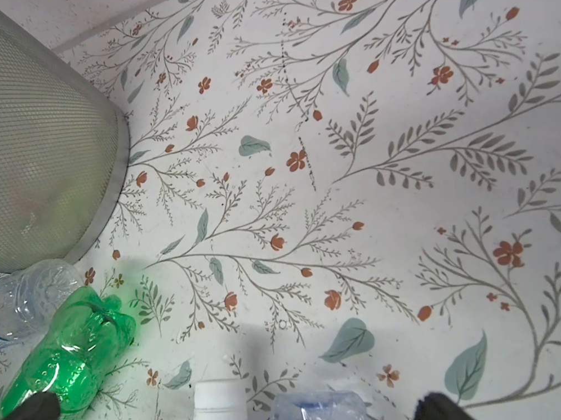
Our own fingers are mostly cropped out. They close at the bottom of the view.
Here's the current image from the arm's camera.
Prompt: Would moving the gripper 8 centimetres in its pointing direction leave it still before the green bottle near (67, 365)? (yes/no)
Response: yes

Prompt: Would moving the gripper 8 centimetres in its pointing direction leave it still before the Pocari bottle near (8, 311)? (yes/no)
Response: yes

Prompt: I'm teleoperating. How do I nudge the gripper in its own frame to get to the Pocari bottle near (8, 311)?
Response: left 21.1 centimetres / down 14.4 centimetres / forward 19.7 centimetres

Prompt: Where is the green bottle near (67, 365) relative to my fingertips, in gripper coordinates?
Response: left 13.2 centimetres / down 14.0 centimetres / forward 13.8 centimetres

